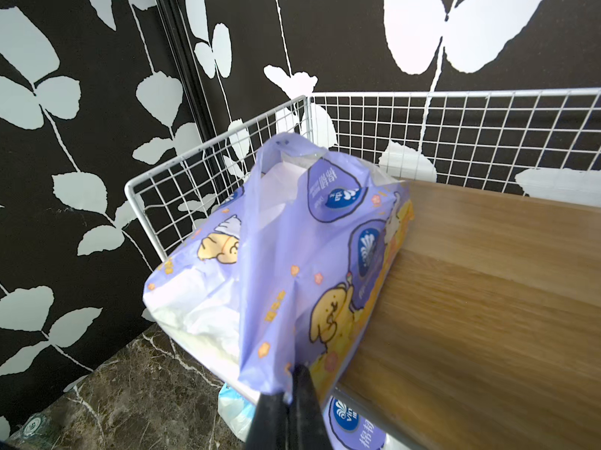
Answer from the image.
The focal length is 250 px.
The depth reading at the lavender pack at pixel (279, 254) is nine centimetres.
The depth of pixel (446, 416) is ten centimetres.
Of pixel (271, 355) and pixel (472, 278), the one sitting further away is pixel (472, 278).
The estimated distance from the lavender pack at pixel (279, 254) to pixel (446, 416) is nine centimetres.
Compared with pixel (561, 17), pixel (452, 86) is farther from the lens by seven centimetres.
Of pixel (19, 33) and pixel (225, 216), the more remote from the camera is pixel (19, 33).
